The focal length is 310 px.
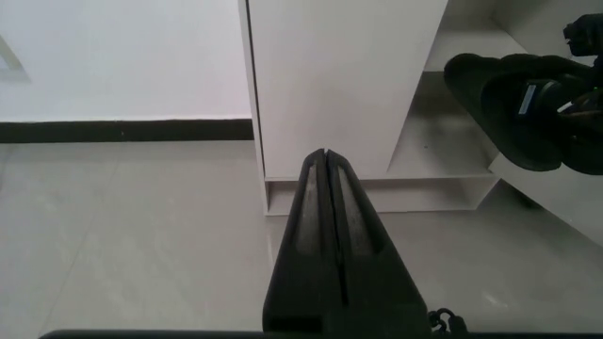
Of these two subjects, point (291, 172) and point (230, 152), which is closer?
point (291, 172)

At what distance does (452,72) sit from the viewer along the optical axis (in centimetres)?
38.3

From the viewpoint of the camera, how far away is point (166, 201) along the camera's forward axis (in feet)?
2.13

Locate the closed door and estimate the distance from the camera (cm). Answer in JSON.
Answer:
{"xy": [330, 75], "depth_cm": 39.1}

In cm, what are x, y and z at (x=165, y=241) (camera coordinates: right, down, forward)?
(-26.1, 13.6, 59.5)

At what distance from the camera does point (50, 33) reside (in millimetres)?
559

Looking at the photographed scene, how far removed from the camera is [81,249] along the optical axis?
0.58 meters

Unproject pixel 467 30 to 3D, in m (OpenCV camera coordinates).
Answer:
(0.294, -0.246, 0.524)

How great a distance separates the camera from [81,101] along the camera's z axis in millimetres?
659

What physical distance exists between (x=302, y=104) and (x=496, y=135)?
0.768 ft

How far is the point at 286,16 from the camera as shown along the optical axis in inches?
13.06

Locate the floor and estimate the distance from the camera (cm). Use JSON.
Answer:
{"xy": [122, 235], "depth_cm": 59.9}

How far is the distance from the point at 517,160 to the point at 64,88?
80.7 centimetres

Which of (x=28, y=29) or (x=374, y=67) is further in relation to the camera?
(x=28, y=29)

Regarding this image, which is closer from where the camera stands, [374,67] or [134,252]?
[374,67]

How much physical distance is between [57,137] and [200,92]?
1.199 ft

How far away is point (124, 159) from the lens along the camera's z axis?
0.71 m

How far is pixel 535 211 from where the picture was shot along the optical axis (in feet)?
2.20

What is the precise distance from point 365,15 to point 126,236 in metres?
0.57
